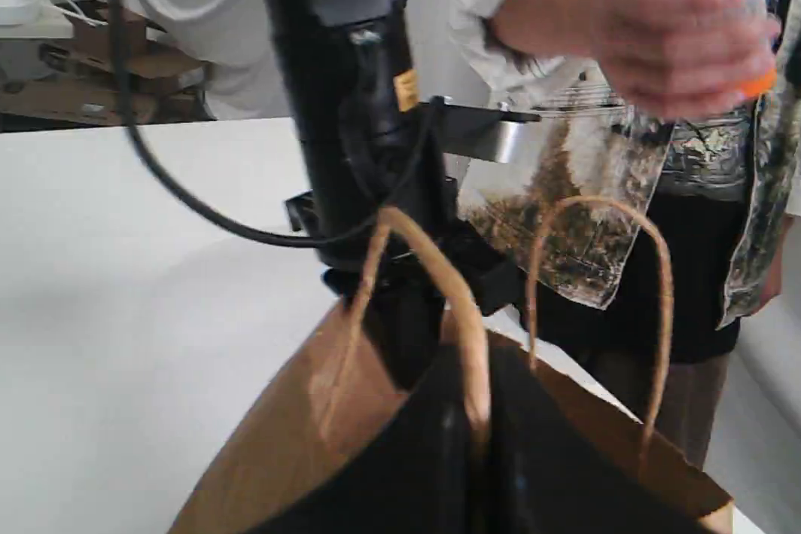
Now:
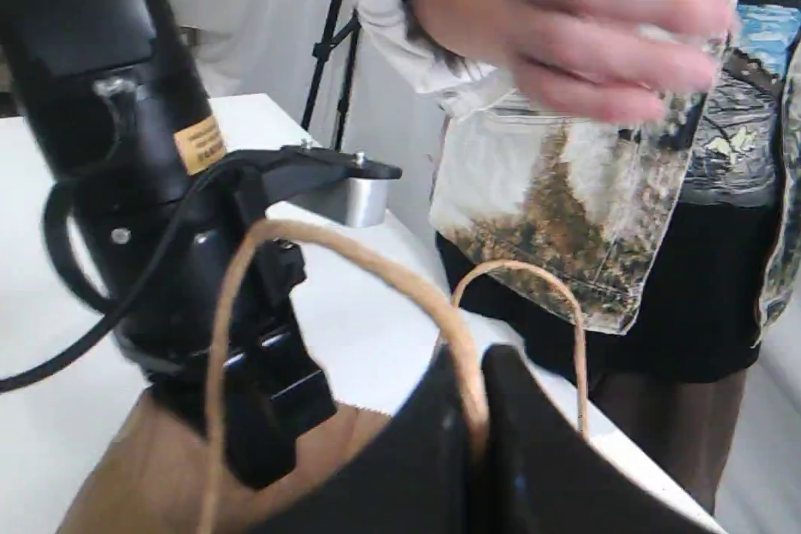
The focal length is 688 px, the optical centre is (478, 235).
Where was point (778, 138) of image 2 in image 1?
[750, 145]
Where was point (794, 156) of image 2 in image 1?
[763, 161]
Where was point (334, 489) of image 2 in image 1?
on the gripper
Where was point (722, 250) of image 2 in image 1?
[697, 242]
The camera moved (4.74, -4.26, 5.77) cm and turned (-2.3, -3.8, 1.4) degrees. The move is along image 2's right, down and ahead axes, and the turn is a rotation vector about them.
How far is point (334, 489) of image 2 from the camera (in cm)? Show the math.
Match in image 1: it moves with the camera, so can't triangulate
Estimated depth ≈ 7.1 cm
